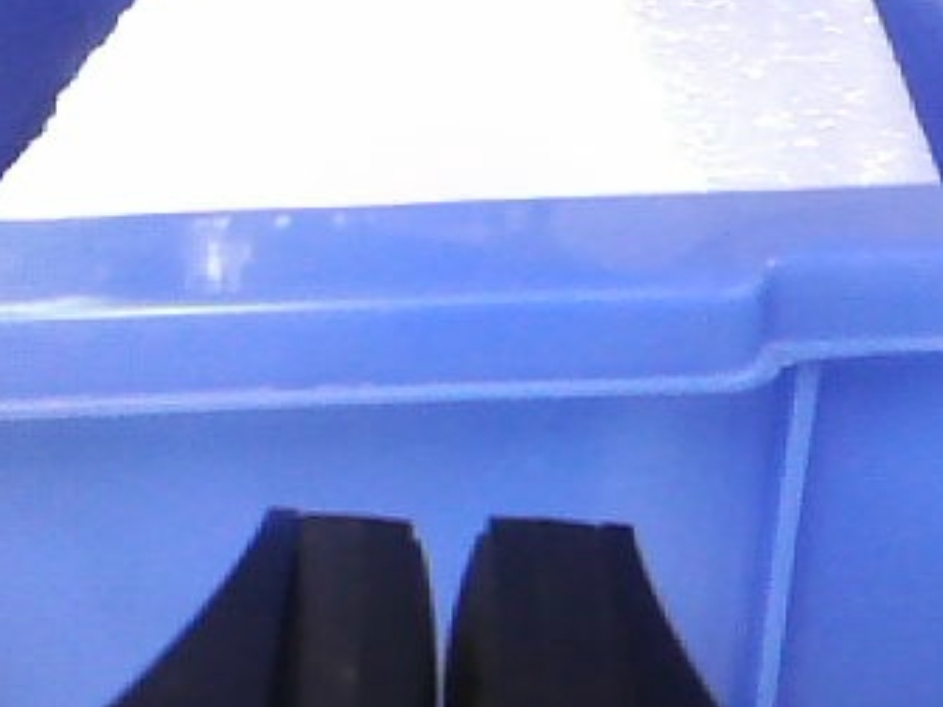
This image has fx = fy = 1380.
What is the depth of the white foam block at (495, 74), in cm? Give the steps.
Physical span ~ 26.3 cm
Opposite edges: (64, 91), (894, 59)
Span in the image = sqrt((894 - 64)**2 + (91 - 59)**2) = 831 px
Depth = focal length * physical span / span in the image = 1380 * 26.3 / 831 = 43.7 cm
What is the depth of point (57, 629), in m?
0.22
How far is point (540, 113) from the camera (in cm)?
40.0
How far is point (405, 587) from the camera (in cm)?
10.3
